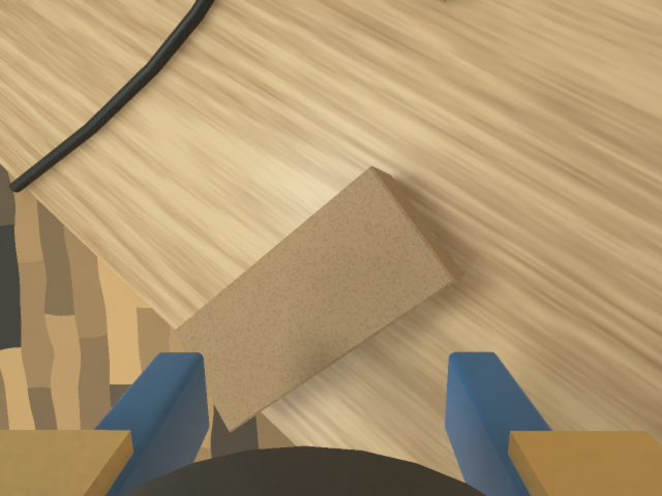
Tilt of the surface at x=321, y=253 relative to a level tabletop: 0 degrees
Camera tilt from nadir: 23 degrees
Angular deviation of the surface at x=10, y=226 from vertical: 90 degrees
